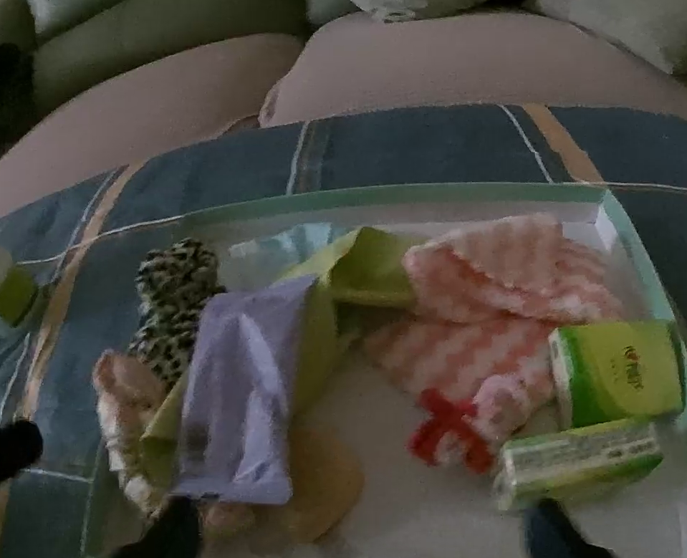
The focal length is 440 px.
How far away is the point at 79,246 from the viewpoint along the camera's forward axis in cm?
37.0

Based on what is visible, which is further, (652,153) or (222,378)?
(652,153)

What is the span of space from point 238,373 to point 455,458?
0.097 meters

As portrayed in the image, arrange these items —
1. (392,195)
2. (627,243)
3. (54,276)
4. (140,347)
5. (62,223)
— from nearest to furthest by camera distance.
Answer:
(140,347), (627,243), (392,195), (54,276), (62,223)

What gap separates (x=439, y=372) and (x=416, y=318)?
3.5 cm

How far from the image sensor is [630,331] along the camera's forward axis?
0.174 metres

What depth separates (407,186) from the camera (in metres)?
0.281

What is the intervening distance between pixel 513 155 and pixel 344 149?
0.141 metres

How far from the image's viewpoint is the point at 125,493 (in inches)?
7.39

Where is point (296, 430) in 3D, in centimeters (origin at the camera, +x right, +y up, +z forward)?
(-2.2, -6.9, 19.4)

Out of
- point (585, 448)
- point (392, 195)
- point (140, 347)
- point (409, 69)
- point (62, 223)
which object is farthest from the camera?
point (409, 69)

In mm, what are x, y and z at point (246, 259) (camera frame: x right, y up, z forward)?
(-58, 13, 262)

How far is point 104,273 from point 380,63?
0.424 metres

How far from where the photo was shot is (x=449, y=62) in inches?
19.86

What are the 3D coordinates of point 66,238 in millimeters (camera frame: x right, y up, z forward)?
(-283, 56, 392)

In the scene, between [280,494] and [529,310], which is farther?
[529,310]

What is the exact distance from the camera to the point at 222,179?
380mm

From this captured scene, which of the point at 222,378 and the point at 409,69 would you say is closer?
the point at 222,378

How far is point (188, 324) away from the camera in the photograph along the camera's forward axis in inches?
8.94

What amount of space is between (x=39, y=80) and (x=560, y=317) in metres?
1.300

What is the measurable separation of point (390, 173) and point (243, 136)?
7.40 inches

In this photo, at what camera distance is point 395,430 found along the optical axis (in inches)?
7.69

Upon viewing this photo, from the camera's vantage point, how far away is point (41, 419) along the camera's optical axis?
0.245 metres
